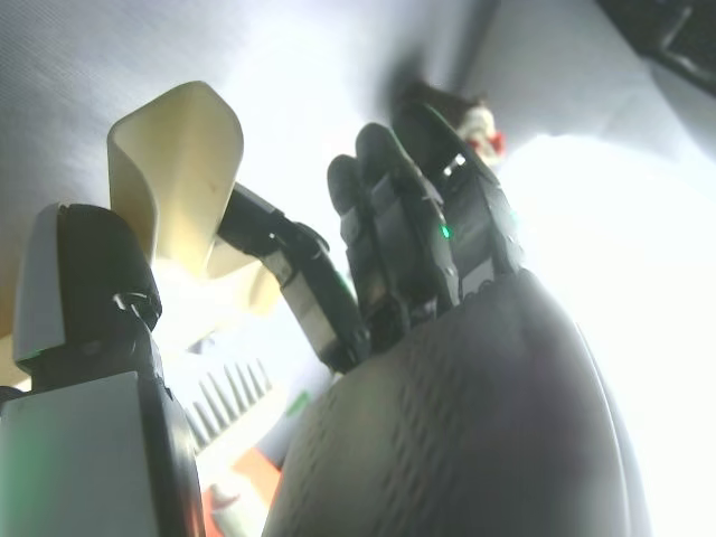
distance between the spot at 316,85 and the spot at 99,171 (centimetres): 11
the spot at 329,94 distance from lens (centimetres): 20
the spot at 99,171 observed depth (centimetres): 13
